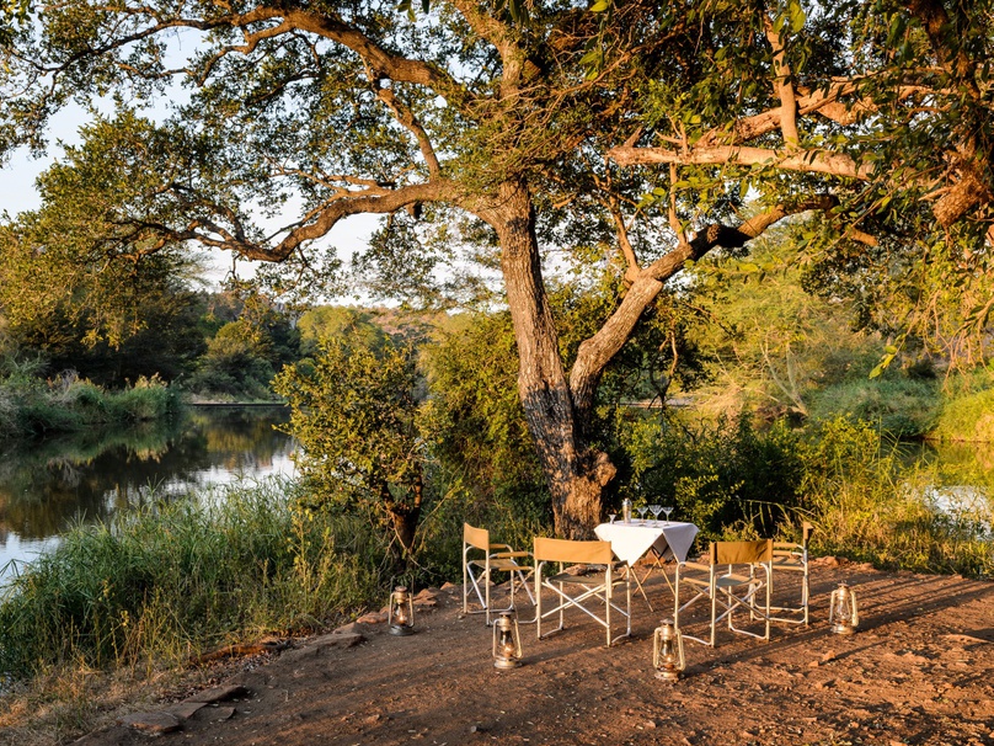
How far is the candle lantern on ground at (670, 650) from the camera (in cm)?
436.3
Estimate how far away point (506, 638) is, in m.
4.629
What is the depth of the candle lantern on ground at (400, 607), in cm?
566.4
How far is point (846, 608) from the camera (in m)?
5.250
